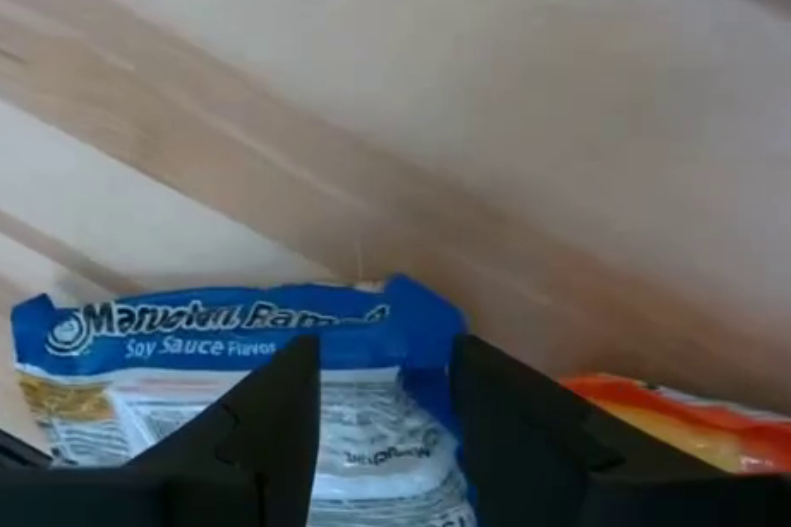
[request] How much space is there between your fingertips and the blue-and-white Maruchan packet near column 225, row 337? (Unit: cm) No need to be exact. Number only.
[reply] 5
